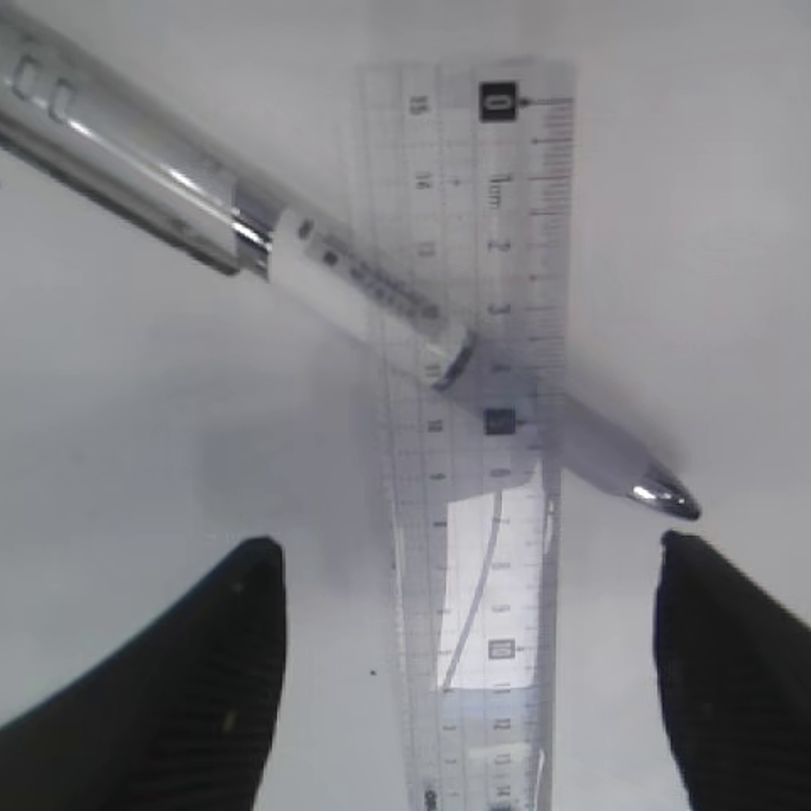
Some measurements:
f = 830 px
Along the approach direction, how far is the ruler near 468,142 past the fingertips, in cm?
3.1 centimetres.
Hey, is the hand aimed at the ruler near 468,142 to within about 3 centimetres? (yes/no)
no
